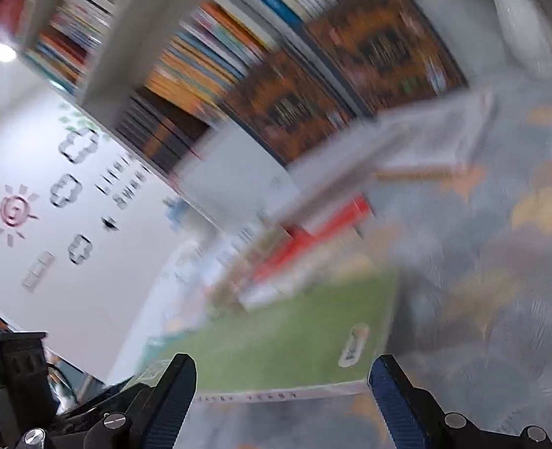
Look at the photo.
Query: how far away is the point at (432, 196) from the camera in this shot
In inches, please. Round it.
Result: Estimated at 11 inches.
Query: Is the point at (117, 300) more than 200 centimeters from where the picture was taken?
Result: no
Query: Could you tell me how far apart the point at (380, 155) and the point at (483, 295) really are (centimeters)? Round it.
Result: About 28 centimeters.
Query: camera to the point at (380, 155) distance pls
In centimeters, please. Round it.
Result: Its depth is about 41 centimeters.
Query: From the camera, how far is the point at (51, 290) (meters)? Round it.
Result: The point at (51, 290) sits about 1.33 meters away.
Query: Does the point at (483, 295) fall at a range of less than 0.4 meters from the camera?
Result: yes
